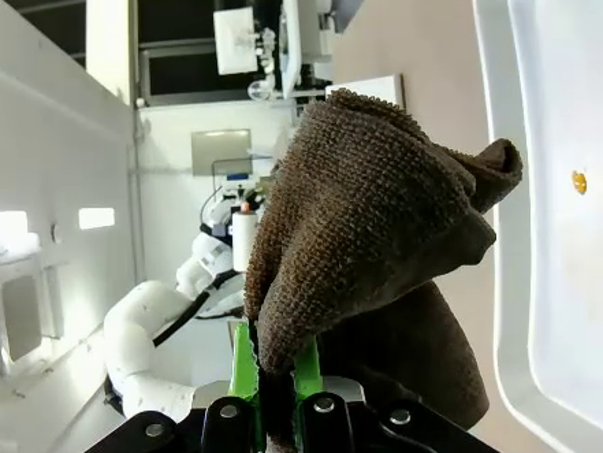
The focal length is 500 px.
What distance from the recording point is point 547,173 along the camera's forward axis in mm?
330

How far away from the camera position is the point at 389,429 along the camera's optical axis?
96 mm

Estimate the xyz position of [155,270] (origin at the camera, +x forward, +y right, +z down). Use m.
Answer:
(5.303, -1.591, 0.489)

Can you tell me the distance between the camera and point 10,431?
7.770 feet

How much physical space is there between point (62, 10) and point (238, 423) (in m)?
5.83

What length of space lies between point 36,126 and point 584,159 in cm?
351.5

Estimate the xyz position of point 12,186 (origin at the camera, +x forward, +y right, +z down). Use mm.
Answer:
(2737, -1780, -232)

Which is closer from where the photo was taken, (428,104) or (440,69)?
(440,69)

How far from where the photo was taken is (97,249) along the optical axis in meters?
4.21

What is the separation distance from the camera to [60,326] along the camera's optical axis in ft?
10.76

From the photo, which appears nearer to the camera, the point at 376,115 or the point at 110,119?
the point at 376,115

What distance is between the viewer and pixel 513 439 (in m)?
0.39

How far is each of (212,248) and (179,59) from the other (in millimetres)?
4604

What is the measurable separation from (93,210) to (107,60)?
1.78m

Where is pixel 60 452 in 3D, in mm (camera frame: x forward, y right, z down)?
(2956, -1632, 1599)

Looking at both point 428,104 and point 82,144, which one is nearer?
point 428,104

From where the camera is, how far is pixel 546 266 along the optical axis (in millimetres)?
338

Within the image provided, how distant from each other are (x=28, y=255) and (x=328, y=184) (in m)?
3.28

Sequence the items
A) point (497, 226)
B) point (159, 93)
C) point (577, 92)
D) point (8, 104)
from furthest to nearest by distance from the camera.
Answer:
point (159, 93), point (8, 104), point (497, 226), point (577, 92)

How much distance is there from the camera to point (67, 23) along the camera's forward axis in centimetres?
474.1

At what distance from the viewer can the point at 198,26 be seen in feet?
16.92

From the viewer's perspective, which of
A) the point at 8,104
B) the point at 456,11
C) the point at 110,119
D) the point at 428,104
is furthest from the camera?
the point at 110,119

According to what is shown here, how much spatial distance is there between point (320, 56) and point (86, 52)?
13.226 ft
